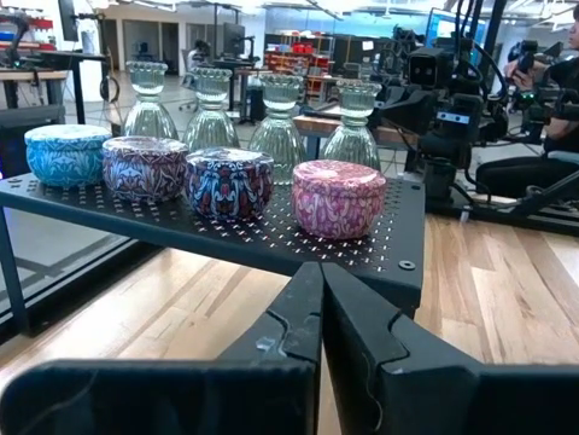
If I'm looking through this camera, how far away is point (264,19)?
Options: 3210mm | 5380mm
3210mm

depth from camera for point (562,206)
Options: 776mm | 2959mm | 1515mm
776mm

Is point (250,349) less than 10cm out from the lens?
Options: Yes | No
Yes

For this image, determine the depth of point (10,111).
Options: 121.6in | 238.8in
121.6in

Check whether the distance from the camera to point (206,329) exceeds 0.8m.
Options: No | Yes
No

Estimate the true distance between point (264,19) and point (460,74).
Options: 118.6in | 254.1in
118.6in

